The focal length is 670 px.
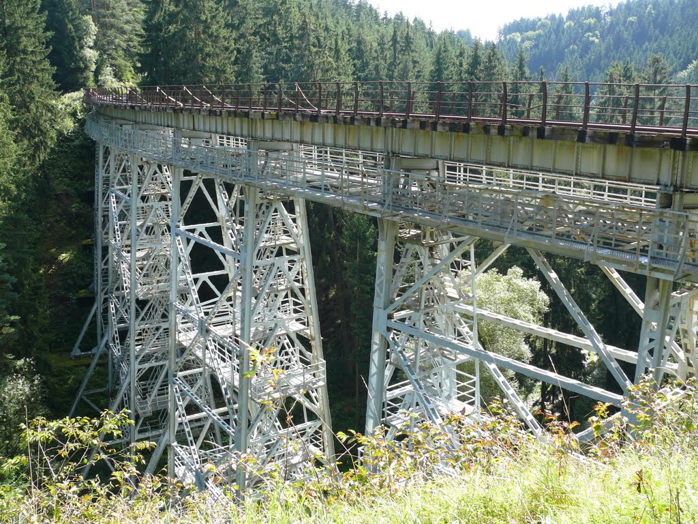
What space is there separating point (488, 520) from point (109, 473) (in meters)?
20.6

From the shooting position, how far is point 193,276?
56.0ft

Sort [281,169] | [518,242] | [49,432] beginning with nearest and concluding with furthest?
[49,432] → [518,242] → [281,169]

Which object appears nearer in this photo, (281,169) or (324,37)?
(281,169)

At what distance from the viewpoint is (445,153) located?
10859 millimetres

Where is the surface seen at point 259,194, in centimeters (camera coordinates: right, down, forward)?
(-191, -143, 1429)

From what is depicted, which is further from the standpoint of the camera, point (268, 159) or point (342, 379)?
point (342, 379)

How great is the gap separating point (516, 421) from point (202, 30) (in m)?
33.3

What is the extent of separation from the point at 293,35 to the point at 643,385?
148 ft

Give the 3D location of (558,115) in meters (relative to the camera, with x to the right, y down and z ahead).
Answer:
(3.68, -2.57, 11.77)

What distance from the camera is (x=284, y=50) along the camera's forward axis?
49875 millimetres

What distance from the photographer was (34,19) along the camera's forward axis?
121ft

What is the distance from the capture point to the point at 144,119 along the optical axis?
74.8 feet

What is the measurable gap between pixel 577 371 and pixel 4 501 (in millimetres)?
24399

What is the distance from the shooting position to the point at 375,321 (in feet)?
36.4

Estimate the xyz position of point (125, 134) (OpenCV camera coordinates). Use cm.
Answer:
(-747, -428, 2241)

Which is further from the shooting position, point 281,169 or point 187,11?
point 187,11

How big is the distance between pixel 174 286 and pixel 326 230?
59.2 feet

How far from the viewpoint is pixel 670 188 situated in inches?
319

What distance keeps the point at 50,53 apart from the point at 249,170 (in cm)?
4422

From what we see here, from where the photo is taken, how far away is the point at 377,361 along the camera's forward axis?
11023 millimetres

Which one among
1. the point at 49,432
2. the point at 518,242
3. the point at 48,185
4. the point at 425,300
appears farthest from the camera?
the point at 48,185

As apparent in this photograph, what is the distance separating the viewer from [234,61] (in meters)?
41.3
